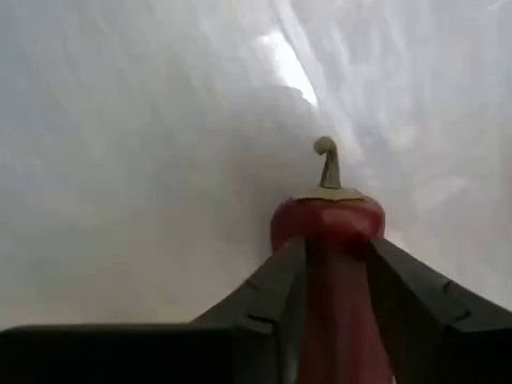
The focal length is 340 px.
**Question:** What 3D move, in the hand's own frame, puts the fingertips on the small dark red pepper at [326, 226]?
**Answer:** Left 0.4 cm, up 1.1 cm, back 0.4 cm.

